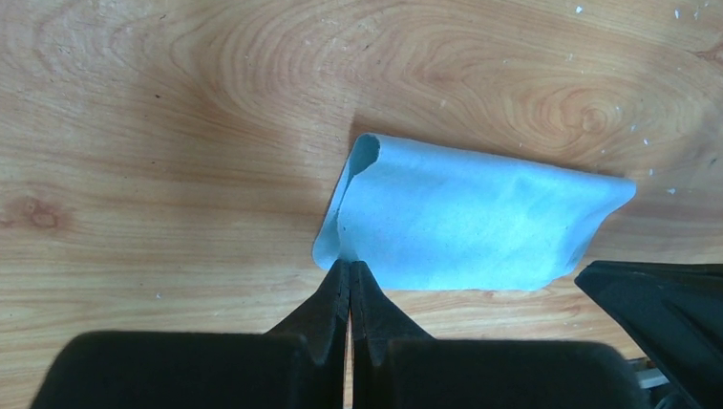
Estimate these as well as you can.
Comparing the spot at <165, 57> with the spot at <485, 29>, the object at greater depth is the spot at <485, 29>.
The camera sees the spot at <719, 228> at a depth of 25.4 cm.
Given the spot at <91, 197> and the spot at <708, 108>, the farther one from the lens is the spot at <708, 108>.
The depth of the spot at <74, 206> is 11.8 cm.
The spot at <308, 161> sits 13.8 cm from the camera.
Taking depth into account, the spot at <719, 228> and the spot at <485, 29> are 22.6 cm apart.
